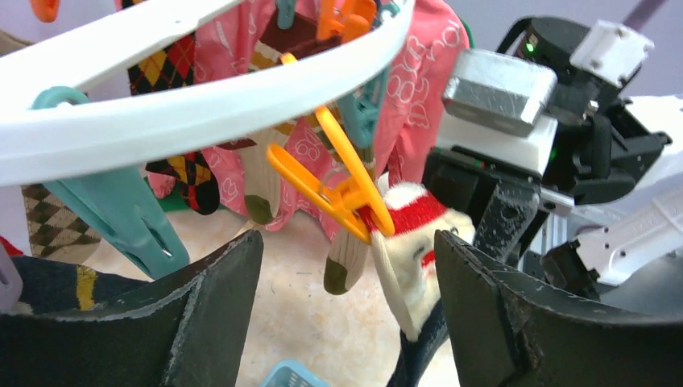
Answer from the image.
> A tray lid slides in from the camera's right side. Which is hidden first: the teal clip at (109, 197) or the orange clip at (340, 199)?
the orange clip
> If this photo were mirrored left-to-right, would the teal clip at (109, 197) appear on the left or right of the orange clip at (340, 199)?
right
